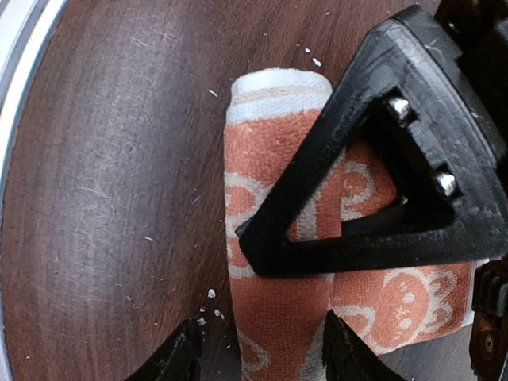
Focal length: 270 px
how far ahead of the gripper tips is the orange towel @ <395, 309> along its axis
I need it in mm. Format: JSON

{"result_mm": 19}

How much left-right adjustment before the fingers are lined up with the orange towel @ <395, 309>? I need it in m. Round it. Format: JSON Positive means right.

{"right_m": 0.07}

